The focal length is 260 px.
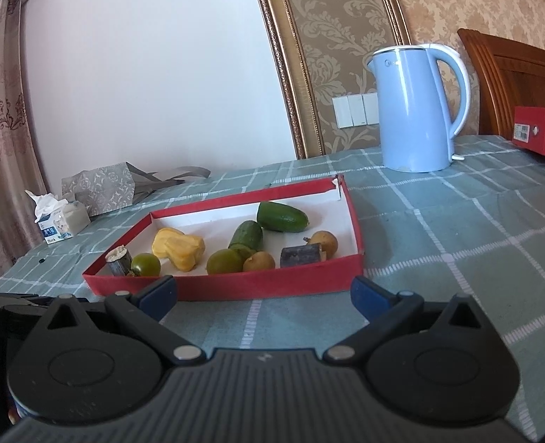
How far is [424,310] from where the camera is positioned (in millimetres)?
78

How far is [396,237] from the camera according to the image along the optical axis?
0.839ft

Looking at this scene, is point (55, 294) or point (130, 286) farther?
point (55, 294)

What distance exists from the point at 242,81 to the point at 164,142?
35.2 centimetres

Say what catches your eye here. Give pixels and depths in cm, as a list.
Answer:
- pale blue kettle (415, 110): 38.0 cm

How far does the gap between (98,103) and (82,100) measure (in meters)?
0.108

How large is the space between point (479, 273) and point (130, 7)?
1.210 metres

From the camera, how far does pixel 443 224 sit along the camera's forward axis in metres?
0.251

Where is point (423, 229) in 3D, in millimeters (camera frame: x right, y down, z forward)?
(167, 9, 256)

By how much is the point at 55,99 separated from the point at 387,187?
1366mm

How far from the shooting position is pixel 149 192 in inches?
26.98

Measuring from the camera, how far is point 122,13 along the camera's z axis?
0.642 meters

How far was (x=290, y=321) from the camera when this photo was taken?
19.1cm

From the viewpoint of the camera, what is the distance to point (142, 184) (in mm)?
651

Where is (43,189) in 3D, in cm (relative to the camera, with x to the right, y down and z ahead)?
(-116.9, -15.3, 95.0)

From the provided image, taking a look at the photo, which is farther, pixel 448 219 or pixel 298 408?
pixel 448 219

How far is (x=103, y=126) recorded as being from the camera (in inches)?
33.34

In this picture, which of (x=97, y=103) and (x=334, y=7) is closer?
(x=334, y=7)
